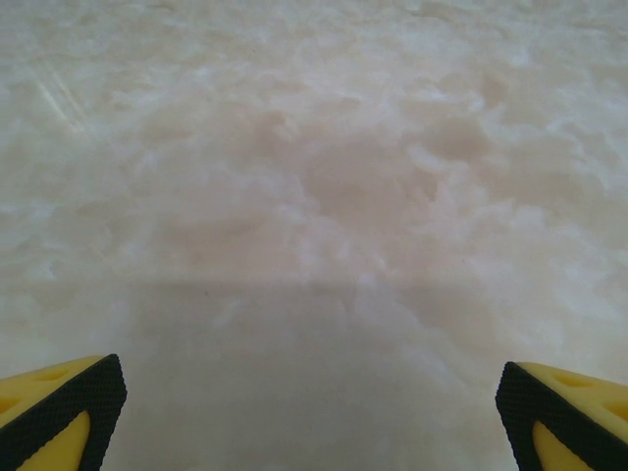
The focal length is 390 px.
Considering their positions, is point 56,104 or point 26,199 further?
point 56,104

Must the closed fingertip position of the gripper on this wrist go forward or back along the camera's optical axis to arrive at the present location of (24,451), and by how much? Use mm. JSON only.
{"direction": "back", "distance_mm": 29}

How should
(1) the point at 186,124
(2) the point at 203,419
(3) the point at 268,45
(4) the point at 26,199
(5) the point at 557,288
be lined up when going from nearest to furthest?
(2) the point at 203,419
(5) the point at 557,288
(4) the point at 26,199
(1) the point at 186,124
(3) the point at 268,45

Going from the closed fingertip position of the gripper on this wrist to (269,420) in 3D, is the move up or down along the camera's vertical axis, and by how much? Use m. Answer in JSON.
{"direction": "down", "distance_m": 0.034}

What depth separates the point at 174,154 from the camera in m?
0.219

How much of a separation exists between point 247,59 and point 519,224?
0.668ft

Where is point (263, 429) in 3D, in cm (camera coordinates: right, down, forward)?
(-1.6, 7.1, 14.2)

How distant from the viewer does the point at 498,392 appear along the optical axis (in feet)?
0.312

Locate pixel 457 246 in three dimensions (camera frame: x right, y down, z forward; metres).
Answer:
(0.072, 0.004, 0.184)

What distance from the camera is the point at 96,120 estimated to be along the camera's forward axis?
0.776ft

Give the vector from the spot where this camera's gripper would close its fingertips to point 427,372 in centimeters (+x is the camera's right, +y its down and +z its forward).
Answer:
(4.7, 1.9, 5.8)

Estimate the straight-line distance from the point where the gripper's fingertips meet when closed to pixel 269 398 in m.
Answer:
0.063

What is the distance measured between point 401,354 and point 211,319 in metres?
0.081

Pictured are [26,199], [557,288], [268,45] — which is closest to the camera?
[557,288]

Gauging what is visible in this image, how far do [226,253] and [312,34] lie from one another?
19.1cm

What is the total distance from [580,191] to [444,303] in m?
0.104

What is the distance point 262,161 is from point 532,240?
0.472ft

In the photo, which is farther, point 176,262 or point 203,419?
point 176,262

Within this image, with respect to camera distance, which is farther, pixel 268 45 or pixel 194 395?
pixel 268 45

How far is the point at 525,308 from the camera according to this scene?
0.545 feet

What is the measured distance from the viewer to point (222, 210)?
0.647ft

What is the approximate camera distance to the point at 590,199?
198mm

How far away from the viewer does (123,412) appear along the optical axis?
146 mm

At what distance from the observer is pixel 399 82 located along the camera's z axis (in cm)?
25.1

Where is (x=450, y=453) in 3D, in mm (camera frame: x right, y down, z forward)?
(51, 77, 137)

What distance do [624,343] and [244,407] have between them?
0.156 metres

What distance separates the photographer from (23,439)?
0.064 metres
